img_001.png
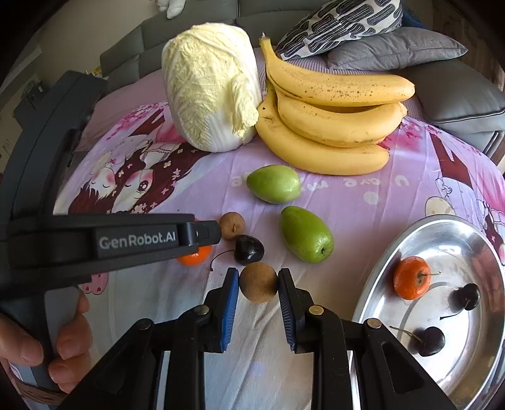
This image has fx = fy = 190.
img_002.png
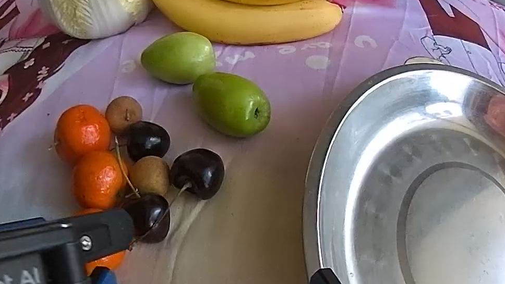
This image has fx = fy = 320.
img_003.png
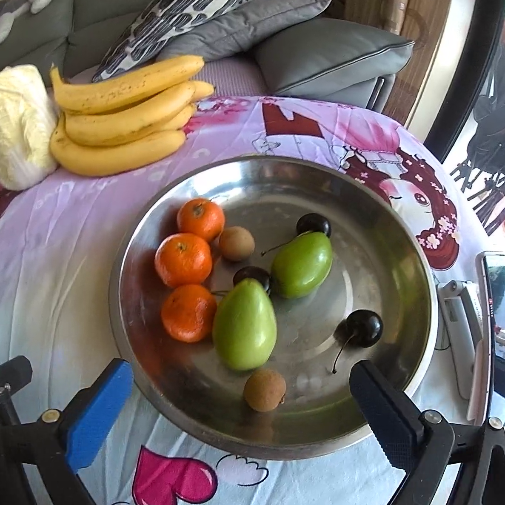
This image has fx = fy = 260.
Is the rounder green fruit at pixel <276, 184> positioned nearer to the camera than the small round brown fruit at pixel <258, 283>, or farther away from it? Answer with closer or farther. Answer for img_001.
farther
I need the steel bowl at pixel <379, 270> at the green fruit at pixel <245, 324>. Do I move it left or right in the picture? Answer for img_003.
left
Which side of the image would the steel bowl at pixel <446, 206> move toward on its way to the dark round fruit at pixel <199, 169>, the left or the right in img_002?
left
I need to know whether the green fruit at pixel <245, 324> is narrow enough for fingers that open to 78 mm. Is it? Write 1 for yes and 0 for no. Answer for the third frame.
1
